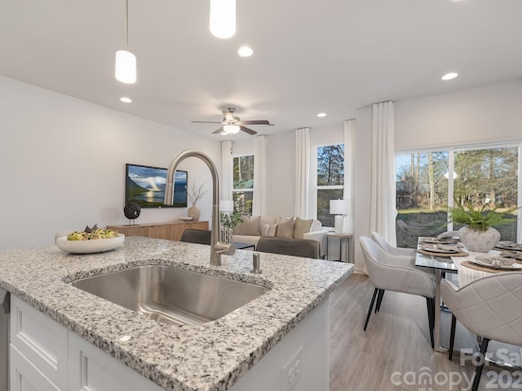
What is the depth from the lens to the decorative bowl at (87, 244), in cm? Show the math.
Opposite edges: (56, 245), (124, 242)
True size across the view ≈ 36.3 cm
Size in the image = sqrt((124 - 56)^2 + (245 - 242)^2) = 68 px
Focal length ≈ 260 px
Distance from the camera = focal length * true size / size in the image = 260 * 36.3 / 68 = 138.8 cm
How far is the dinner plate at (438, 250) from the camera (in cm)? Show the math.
Opposite edges: (420, 248), (461, 250)
True size across the view ≈ 34.8 cm
Size in the image = sqrt((461 - 420)^2 + (250 - 248)^2) = 41 px
Distance from the camera = focal length * true size / size in the image = 260 * 34.8 / 41 = 220.7 cm
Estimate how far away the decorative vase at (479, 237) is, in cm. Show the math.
Opposite edges: (458, 235), (500, 237)
True size across the view ≈ 35.9 cm
Size in the image = sqrt((500 - 458)^2 + (237 - 235)^2) = 42 px
Distance from the camera = focal length * true size / size in the image = 260 * 35.9 / 42 = 222.2 cm
